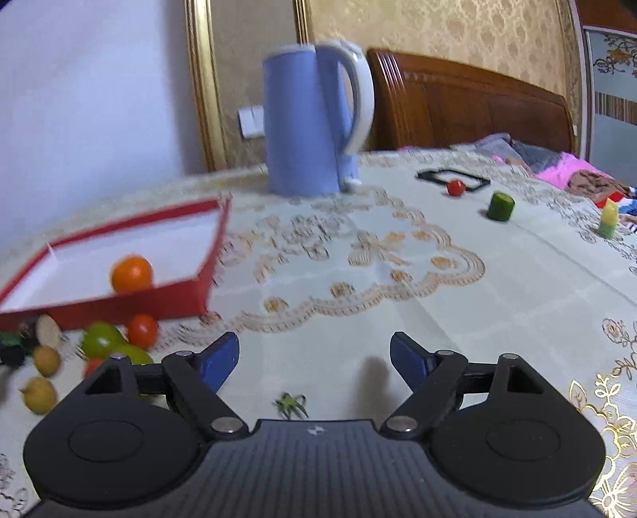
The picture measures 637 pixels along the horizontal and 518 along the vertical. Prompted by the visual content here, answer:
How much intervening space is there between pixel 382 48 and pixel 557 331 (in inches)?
46.49

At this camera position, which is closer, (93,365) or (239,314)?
(93,365)

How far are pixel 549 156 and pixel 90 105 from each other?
196.2cm

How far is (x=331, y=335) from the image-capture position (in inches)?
7.57

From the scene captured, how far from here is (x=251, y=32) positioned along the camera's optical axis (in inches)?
28.15

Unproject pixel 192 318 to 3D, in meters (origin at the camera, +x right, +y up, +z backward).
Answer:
(-0.098, -0.041, -0.220)

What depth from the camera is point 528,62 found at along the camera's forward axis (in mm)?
1183

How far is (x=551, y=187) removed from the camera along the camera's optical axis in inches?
17.25

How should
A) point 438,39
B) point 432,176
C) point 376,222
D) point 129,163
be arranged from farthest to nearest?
point 438,39 → point 129,163 → point 432,176 → point 376,222

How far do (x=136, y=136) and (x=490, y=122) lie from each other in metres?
1.492

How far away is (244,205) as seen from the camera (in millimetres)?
436

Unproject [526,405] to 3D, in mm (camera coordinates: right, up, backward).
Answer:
(51, -34, -53)

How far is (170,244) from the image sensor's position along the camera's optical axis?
0.332 metres

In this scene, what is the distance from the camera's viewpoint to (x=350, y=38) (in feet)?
2.830

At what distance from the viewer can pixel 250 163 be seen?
92.1cm

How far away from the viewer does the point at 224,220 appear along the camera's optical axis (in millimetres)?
300

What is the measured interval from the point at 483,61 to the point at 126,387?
5.755 feet

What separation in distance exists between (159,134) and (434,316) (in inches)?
39.43

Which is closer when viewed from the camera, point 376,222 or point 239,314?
point 239,314

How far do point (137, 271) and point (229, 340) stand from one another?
0.558 ft

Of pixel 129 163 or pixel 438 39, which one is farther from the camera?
pixel 438 39

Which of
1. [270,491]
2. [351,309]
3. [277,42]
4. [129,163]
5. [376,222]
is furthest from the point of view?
[129,163]

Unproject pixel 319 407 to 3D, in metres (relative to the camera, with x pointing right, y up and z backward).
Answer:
(0.002, -0.074, -0.145)
